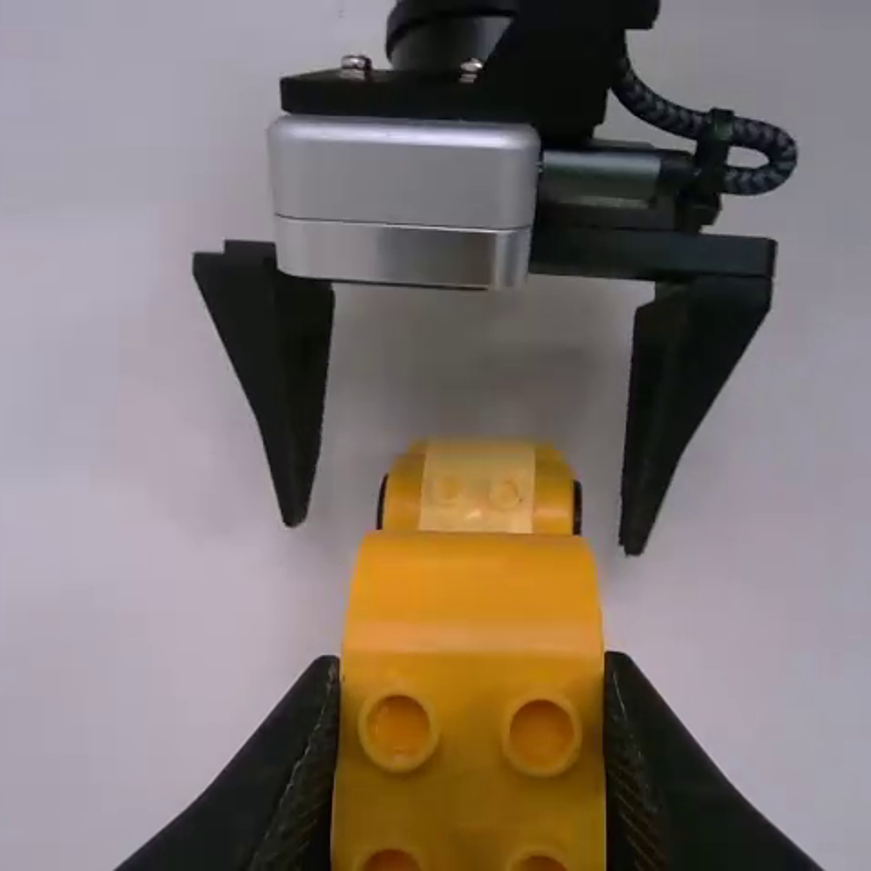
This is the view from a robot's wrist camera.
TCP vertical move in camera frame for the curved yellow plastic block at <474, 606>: up
